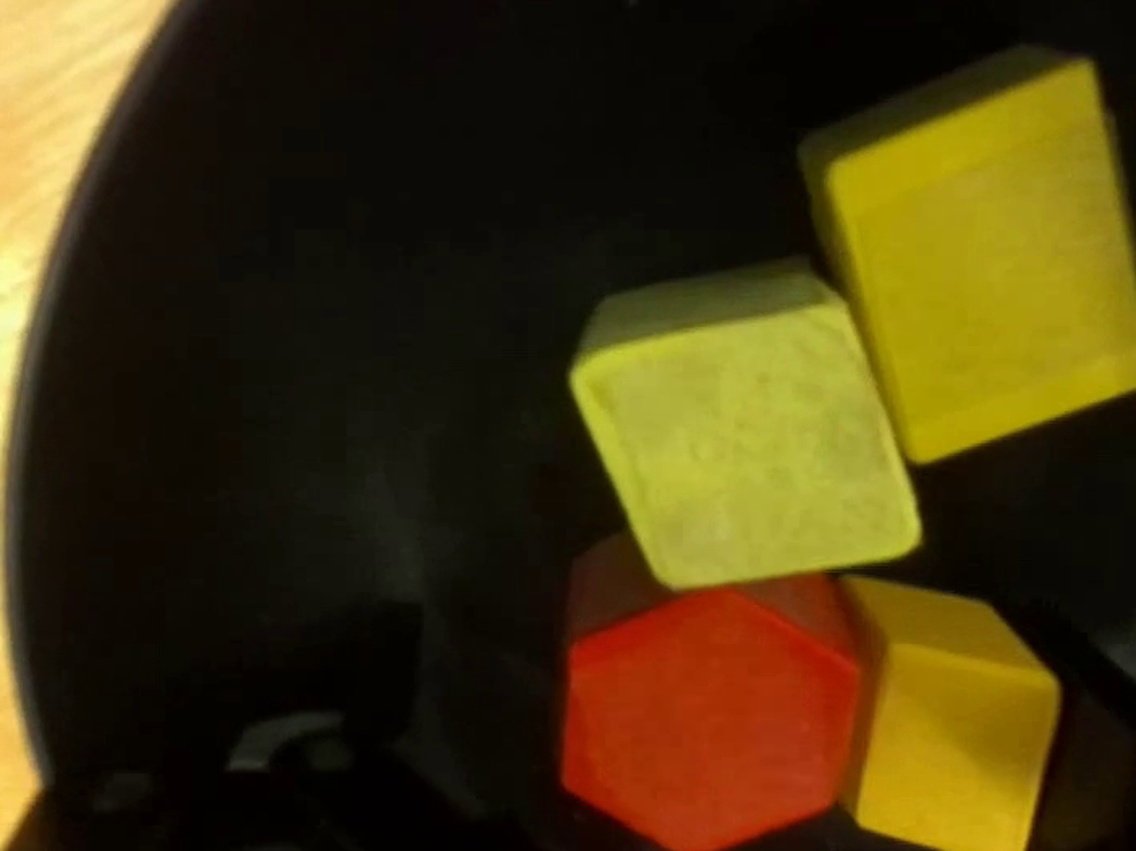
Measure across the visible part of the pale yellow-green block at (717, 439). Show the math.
Real size ≈ 2.9 cm
Edge pixels: (609, 477), (876, 384)
Apparent size = √((876 - 609)² + (477 - 384)²) = 283 px
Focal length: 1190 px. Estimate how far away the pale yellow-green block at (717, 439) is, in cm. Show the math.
Distance from the camera = focal length · real size / apparent size = 1190 · 2.9 / 283 = 12.2 cm
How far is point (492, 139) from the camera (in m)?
0.130
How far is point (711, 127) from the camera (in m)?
0.136
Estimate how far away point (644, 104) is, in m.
0.133
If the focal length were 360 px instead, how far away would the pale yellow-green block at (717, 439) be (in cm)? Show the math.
Distance from the camera = focal length · real size / apparent size = 360 · 2.9 / 283 = 3.7 cm
